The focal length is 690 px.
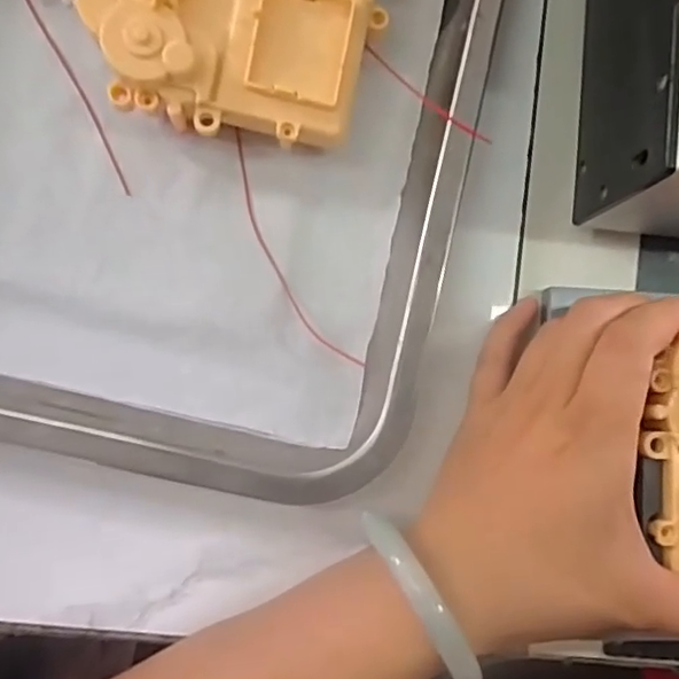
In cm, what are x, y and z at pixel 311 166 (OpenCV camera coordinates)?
(-1.0, -6.7, 27.0)

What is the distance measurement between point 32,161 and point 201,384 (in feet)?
0.350

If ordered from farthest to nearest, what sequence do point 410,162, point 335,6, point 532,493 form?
1. point 410,162
2. point 335,6
3. point 532,493

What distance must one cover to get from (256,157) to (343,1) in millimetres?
65

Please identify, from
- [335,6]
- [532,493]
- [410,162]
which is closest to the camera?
[532,493]

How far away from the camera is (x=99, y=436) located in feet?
0.807

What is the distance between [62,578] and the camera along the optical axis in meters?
0.264

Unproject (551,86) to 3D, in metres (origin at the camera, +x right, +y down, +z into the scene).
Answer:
(0.088, -0.104, 0.281)

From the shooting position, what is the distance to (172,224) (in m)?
0.268

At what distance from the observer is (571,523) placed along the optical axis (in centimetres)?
20.6

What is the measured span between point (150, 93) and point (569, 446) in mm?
185

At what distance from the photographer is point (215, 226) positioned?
0.268m

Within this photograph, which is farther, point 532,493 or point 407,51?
point 407,51

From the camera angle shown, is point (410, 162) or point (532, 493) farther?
point (410, 162)

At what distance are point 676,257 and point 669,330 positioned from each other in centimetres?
7.2

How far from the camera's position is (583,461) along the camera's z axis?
0.690ft

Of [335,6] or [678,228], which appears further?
[678,228]

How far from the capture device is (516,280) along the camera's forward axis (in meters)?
0.277

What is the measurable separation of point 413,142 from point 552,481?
0.457 ft

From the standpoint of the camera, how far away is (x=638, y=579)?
205 millimetres

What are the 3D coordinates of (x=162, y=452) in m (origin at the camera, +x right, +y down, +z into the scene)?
(-0.062, 0.040, 0.246)

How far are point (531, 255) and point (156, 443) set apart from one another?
6.43 inches

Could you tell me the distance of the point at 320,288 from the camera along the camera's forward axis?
26.6 cm
